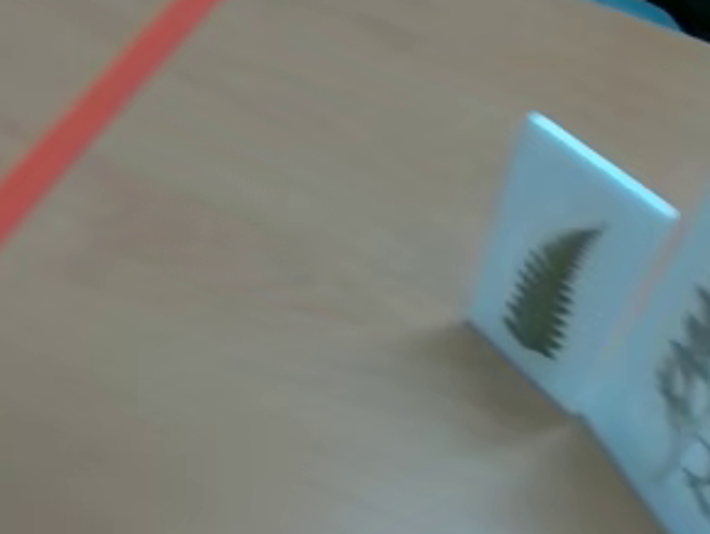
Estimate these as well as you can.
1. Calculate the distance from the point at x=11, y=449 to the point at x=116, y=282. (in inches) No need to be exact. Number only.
3
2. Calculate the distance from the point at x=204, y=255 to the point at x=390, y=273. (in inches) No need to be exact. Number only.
3
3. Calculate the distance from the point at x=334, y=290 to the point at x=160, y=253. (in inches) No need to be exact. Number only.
3
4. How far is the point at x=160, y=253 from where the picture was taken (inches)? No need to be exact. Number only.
17
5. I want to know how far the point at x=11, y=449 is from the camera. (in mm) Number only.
353
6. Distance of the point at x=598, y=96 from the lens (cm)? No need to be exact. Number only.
54
